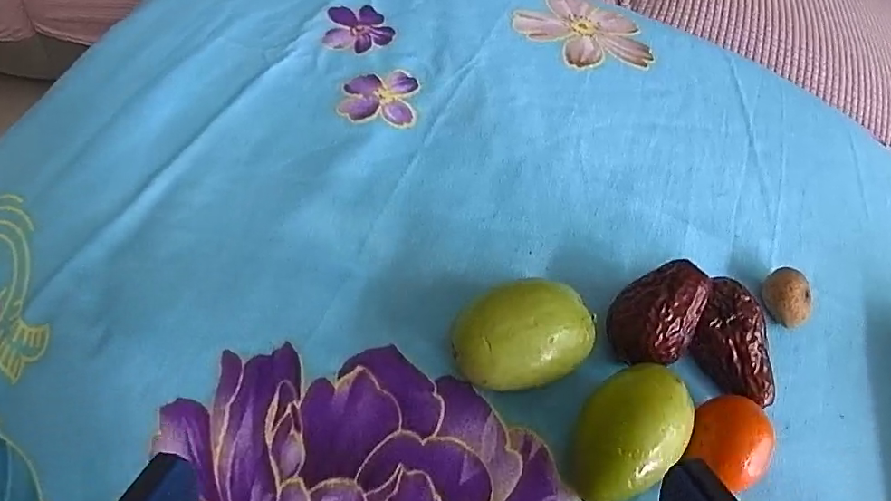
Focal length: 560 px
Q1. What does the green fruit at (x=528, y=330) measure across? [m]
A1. about 0.049 m

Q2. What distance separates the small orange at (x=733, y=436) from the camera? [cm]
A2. about 16.1 cm

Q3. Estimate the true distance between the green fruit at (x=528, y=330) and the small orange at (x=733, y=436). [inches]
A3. about 3.2 in

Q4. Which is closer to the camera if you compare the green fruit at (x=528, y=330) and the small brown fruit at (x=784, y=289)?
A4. the green fruit

